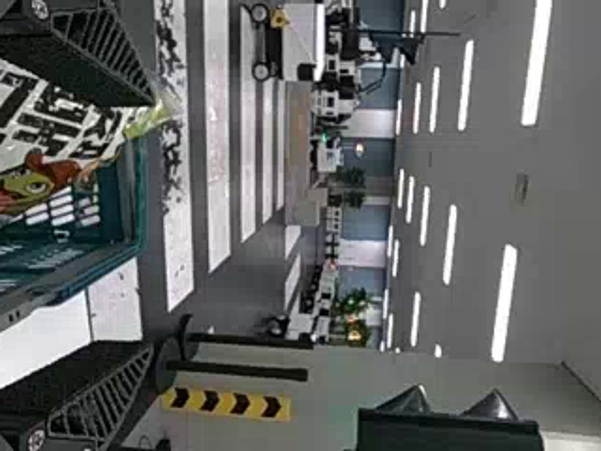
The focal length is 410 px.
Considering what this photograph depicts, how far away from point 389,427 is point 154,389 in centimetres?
143.9

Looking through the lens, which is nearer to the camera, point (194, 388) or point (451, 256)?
point (194, 388)

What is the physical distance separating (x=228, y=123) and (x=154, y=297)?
1739mm

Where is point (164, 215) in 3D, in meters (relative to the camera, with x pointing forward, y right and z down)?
(2.408, -0.801, -0.061)

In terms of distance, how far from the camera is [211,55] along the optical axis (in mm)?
3006

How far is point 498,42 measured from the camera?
466.8cm

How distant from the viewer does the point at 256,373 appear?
2.39m

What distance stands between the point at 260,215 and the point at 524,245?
2801 mm

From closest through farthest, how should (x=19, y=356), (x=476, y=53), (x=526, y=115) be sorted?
(x=19, y=356) < (x=526, y=115) < (x=476, y=53)

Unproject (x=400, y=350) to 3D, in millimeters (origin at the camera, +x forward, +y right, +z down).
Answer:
(10415, 2576, 3209)

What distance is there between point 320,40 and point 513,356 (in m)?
3.58

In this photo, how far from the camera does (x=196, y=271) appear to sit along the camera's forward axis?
296.7cm

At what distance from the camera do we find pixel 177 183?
2553 millimetres

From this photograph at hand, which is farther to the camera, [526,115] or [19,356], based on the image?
[526,115]

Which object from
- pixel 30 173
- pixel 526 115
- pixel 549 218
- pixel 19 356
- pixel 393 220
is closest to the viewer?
pixel 30 173

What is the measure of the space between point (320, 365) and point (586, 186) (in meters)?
2.23

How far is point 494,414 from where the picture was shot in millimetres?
1713

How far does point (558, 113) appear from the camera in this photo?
125.90 inches

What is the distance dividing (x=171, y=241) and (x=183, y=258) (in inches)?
8.61

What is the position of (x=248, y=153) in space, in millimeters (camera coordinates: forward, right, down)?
(4181, -528, -742)

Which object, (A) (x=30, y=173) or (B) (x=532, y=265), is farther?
(B) (x=532, y=265)

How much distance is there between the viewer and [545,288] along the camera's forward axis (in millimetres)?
3242

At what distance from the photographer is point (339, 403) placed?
8.102 feet
